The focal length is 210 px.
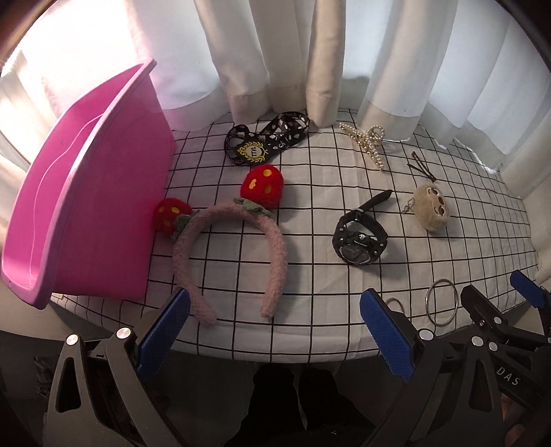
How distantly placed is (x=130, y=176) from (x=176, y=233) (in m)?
0.099

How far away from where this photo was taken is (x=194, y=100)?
1.042 ft

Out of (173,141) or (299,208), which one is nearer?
(299,208)

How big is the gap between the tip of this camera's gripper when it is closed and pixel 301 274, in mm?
138

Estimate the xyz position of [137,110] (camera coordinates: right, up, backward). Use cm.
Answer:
(-18.3, 16.0, -20.3)

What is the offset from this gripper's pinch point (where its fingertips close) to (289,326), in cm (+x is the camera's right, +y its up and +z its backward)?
(1.7, -8.3, -10.9)

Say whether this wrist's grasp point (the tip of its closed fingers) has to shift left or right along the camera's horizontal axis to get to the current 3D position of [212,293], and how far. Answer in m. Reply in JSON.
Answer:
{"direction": "left", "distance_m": 0.082}

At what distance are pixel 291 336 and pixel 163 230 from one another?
8.69 inches

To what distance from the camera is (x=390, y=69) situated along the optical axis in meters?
0.210

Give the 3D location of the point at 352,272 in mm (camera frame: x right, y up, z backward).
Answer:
(100, -54, -259)

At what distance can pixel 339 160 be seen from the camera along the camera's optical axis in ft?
1.065

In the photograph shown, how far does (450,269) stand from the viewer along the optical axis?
246mm

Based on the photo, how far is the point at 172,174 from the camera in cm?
33.7

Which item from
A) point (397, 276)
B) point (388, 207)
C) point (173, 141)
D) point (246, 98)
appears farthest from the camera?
point (173, 141)

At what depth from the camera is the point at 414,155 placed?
1.063 feet

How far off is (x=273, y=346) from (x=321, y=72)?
1.280 ft

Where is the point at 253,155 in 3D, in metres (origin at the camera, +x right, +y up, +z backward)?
(-0.034, 0.119, -0.323)

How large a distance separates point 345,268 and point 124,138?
1.064 feet

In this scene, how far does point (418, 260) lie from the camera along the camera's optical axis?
0.257m

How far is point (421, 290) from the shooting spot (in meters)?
0.241

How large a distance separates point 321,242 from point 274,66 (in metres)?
0.297

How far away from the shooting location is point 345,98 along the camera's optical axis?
1.170 feet

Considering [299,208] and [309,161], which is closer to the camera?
[299,208]

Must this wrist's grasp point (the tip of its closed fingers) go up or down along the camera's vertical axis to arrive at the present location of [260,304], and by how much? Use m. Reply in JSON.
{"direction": "down", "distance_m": 0.058}

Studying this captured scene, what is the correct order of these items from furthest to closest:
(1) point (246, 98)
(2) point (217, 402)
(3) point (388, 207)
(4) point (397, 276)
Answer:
(2) point (217, 402) → (1) point (246, 98) → (3) point (388, 207) → (4) point (397, 276)

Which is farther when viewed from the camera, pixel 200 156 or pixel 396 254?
pixel 200 156

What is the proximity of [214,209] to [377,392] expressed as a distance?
110.4 cm
